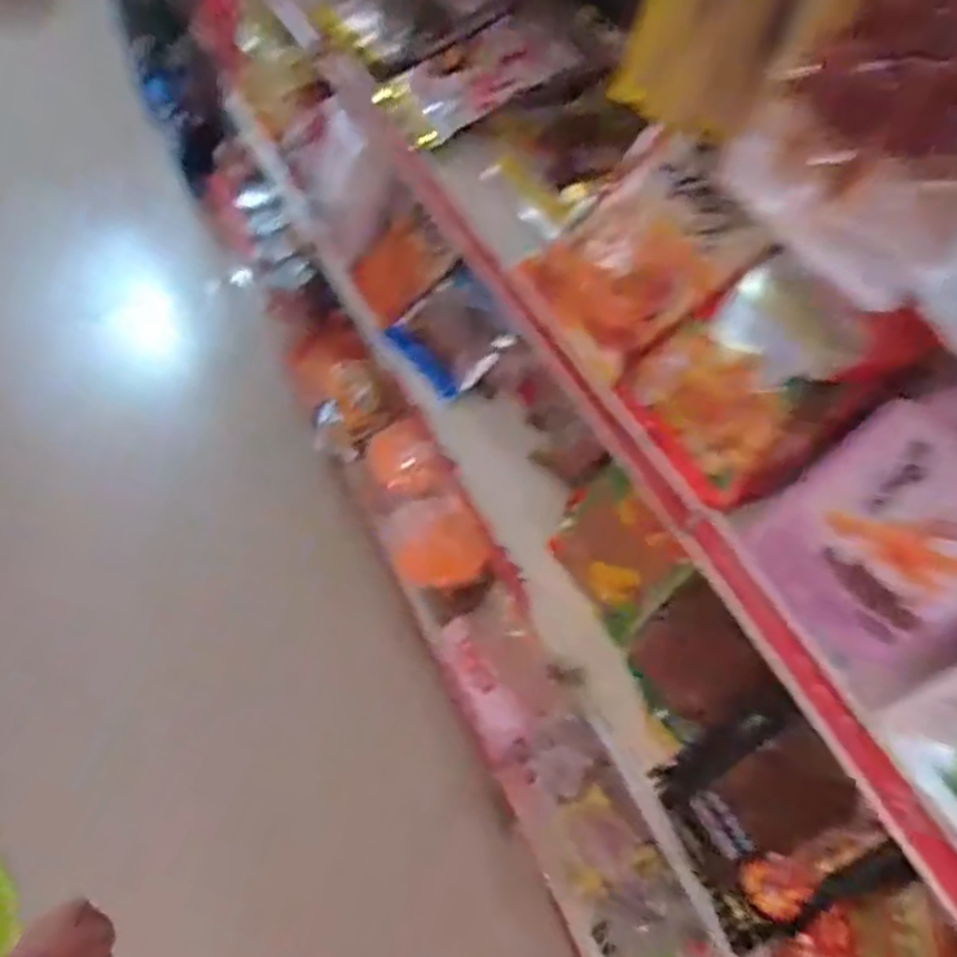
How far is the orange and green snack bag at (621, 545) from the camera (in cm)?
95.3
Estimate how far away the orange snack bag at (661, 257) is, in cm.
72.3
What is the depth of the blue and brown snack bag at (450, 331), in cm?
117.8
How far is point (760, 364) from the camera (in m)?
0.618
